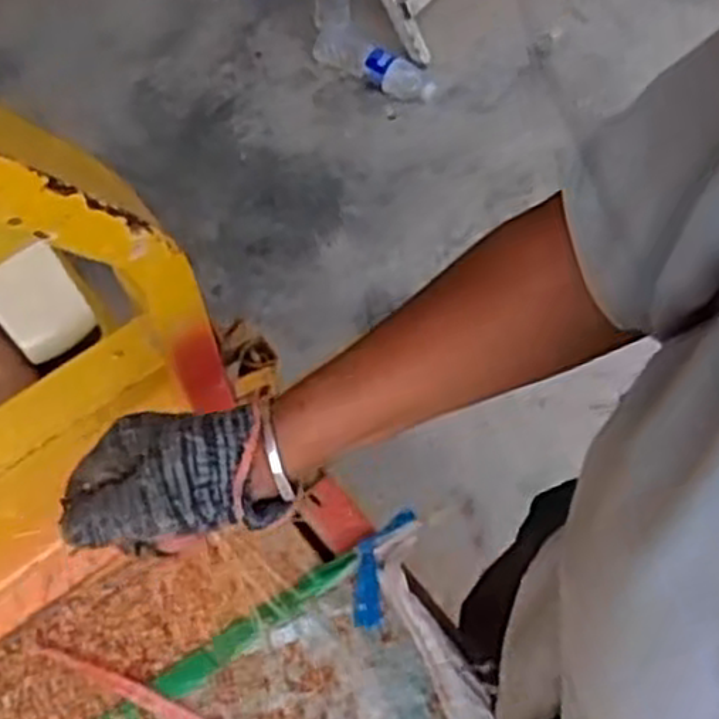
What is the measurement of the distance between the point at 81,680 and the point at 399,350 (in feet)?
1.44

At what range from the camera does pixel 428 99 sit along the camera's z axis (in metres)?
1.65

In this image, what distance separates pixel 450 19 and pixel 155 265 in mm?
1320

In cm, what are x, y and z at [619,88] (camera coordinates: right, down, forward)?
(44.9, -46.9, 170.3)

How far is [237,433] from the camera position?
0.49 meters

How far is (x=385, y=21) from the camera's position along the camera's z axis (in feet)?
5.34

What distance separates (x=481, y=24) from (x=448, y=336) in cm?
135.3

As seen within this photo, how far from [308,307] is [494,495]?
39.5 centimetres

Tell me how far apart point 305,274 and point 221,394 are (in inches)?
35.02

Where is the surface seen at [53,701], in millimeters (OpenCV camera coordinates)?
(-231, 257, 763)

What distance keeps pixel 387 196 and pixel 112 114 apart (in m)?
0.50

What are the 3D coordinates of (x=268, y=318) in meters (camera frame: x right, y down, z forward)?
(-0.137, -0.062, 1.496)

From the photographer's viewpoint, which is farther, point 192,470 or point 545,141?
point 545,141

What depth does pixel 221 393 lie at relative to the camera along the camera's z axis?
651mm

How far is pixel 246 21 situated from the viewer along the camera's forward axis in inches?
67.69

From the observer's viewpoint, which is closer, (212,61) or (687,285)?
(687,285)

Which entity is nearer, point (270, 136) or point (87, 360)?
point (87, 360)

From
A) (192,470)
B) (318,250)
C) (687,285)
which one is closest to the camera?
(687,285)

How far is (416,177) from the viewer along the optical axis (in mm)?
1598

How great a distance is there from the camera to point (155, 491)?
1.574 ft

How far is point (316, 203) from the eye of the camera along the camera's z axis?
5.151 ft

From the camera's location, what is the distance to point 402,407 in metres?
0.49

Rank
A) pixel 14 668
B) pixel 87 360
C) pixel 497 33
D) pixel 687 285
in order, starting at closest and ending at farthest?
pixel 687 285 < pixel 87 360 < pixel 14 668 < pixel 497 33
